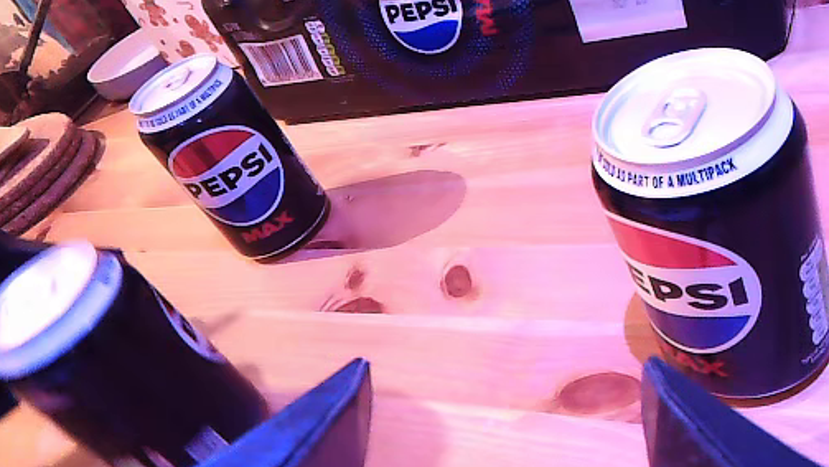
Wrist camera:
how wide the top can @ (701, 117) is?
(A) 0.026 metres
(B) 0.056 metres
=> B
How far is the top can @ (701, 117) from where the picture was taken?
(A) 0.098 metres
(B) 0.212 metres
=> B
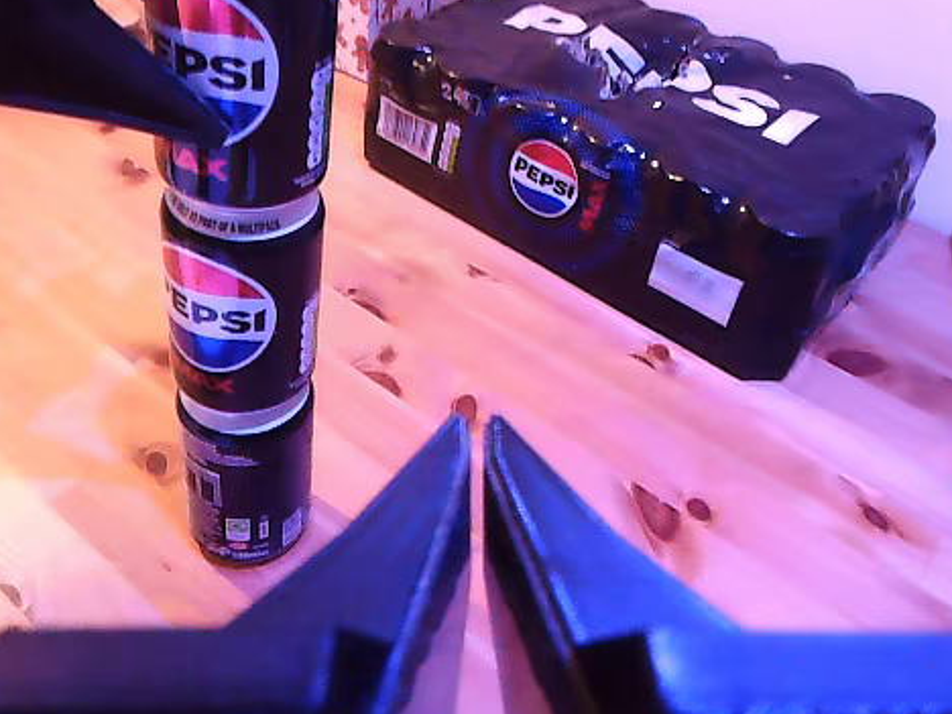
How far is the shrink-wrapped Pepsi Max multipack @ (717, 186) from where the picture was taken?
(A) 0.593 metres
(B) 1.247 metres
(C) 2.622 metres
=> A
